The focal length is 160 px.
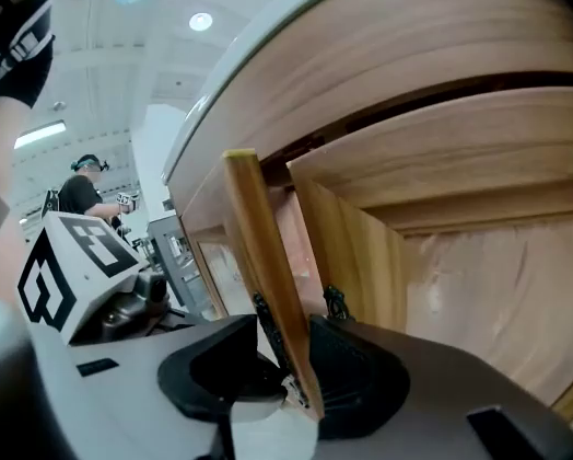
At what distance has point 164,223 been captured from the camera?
0.758 m

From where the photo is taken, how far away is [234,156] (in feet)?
0.321

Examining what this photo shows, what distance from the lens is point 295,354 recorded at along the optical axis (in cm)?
9.5

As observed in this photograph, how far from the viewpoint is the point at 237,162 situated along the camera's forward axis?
0.098m

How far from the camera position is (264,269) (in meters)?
0.090

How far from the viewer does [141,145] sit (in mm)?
2181

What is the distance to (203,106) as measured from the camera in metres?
0.135

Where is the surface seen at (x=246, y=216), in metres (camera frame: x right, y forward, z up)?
(-0.024, 0.100, 0.008)

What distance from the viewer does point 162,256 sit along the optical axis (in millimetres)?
745

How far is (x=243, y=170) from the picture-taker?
0.099 meters
